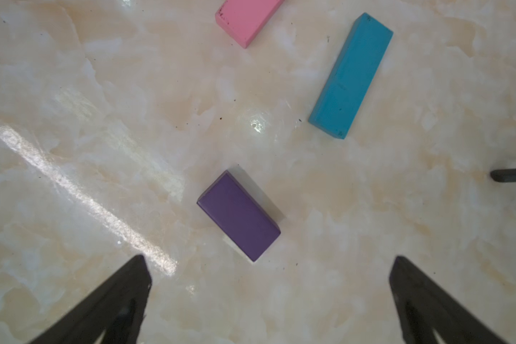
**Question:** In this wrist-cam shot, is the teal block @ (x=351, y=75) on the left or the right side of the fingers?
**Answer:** That's right.

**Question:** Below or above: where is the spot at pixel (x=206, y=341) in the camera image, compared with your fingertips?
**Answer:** In the camera image, the spot at pixel (x=206, y=341) is below the fingertips.

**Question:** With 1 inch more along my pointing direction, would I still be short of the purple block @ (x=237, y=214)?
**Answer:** Yes

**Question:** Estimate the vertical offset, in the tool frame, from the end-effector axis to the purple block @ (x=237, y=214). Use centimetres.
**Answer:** You'd move 3.9 centimetres down.

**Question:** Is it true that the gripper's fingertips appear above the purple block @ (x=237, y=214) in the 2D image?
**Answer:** No.

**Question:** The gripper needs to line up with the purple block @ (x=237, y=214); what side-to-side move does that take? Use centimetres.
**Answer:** Roughly 2.7 centimetres left.

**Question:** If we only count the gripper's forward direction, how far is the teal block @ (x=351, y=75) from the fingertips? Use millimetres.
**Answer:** 129 millimetres more.

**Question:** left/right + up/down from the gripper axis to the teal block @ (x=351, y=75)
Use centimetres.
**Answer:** It's 6.0 centimetres right and 4.4 centimetres up in the gripper's frame.

